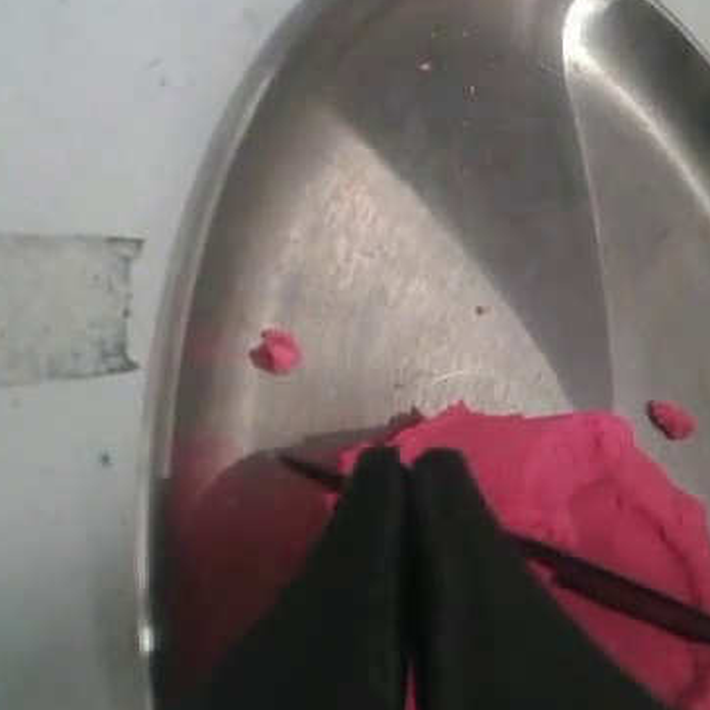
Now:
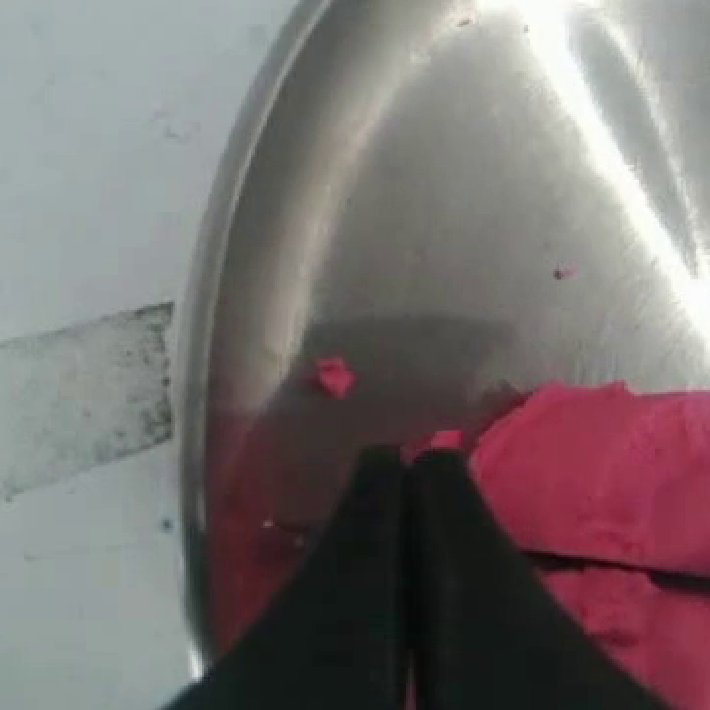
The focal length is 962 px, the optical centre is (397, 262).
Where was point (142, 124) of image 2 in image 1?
[142, 65]
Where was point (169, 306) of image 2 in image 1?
[140, 243]
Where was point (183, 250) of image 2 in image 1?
[162, 192]
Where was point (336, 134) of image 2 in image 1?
[316, 124]
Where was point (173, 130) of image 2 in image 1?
[169, 79]
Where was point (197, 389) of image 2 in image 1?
[178, 312]
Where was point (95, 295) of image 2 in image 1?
[73, 211]
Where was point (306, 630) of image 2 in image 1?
on the gripper
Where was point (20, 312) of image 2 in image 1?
out of view
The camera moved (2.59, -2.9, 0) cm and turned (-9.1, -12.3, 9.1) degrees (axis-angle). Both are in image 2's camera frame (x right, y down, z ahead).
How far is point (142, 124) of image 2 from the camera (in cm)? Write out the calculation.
Match in image 1: (142, 65)
Lens distortion: small
Without the rotation = (142, 65) rotated by (9.1, 12.3, -9.1) degrees = (308, -63)
Parallax in y = -63 − 124 = -187 px
Pixels from centre = -63 − 262 = -325 px
Depth = (focal length × move down − pixels from centre × move ahead) / parallax = (962 × (-2.9) − (-325) × 0) / (-187) = (-2789.8 − 0) / (-187) = -2789.8 / (-187) = 14.9 cm
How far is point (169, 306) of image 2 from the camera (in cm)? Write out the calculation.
Match in image 1: (140, 243)
Lens distortion: small
Without the rotation = (140, 243) rotated by (9.1, 12.3, -9.1) degrees = (338, 116)
Parallax in y = 116 − 306 = -190 px
Pixels from centre = 116 − 262 = -146 px
Depth = (focal length × move down − pixels from centre × move ahead) / parallax = (962 × (-2.9) − (-146) × 0) / (-190) = (-2789.8 − 0) / (-190) = -2789.8 / (-190) = 14.7 cm
